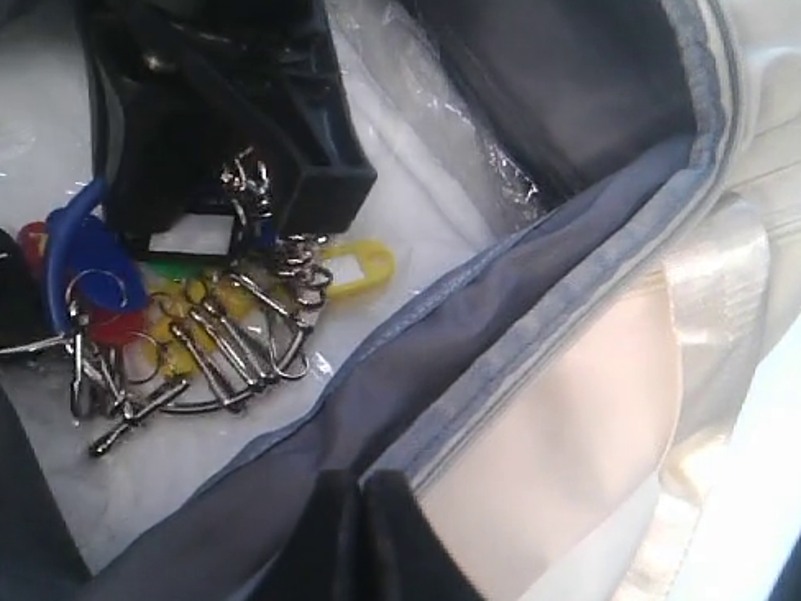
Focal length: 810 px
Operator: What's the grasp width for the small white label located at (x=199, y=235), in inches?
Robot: 0.5 in
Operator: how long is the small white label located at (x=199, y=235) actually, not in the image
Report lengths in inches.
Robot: 0.9 in
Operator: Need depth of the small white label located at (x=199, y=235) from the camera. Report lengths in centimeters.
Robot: 26.8 cm
